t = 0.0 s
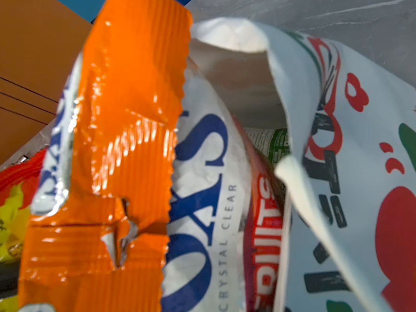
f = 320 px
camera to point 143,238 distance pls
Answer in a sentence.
The depth is 84 mm.
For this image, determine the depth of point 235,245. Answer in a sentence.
The camera is 90 mm from point 235,245.
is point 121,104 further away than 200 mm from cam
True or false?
False
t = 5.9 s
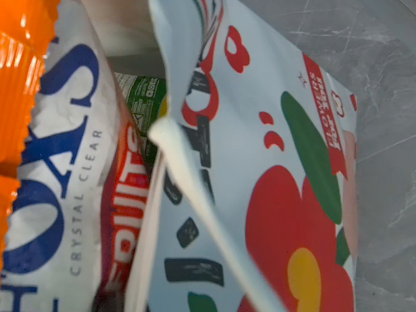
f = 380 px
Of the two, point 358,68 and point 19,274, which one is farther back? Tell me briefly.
Point 358,68.
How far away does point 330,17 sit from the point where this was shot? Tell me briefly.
Roughly 369 mm from the viewpoint.
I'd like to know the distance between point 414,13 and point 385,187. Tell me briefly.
Close to 169 mm.
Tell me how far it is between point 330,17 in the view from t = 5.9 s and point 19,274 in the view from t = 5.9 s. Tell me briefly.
Somewhere around 360 mm.
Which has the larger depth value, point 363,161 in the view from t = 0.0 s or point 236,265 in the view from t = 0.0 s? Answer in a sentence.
That would be point 363,161 in the view from t = 0.0 s.
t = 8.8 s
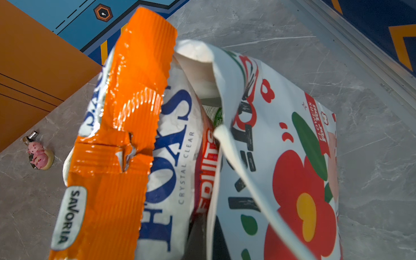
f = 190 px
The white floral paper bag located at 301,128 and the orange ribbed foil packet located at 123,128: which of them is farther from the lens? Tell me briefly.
The white floral paper bag, I'd say.
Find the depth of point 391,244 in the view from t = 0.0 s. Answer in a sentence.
The depth is 132 mm.
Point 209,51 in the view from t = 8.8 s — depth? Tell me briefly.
About 98 mm.
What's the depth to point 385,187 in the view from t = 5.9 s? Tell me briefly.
Roughly 334 mm.
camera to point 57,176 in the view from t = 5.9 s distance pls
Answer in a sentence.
Point 57,176 in the view from t = 5.9 s sits about 83 mm away.
